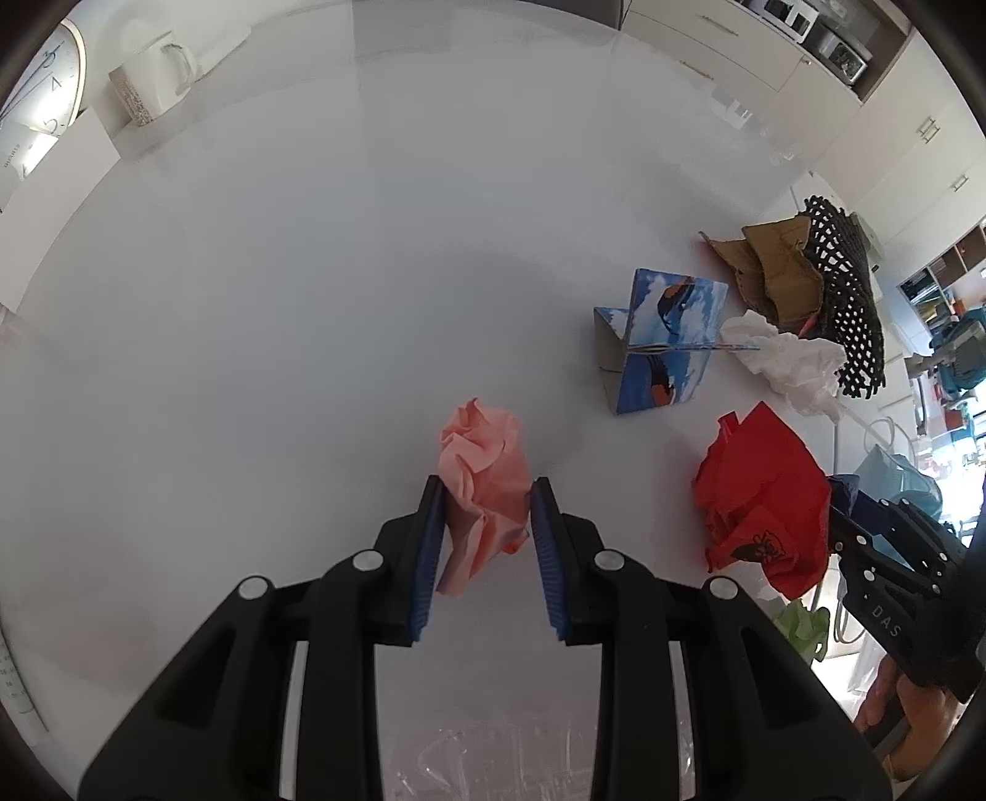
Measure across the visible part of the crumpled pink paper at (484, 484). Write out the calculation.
Real size: about 5.3 cm
Opposite edges: (484, 406), (484, 565)
Size in pixels = 565 - 406 = 159 px
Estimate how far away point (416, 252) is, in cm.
17.1
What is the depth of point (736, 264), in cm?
18.6
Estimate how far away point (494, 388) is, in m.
0.156
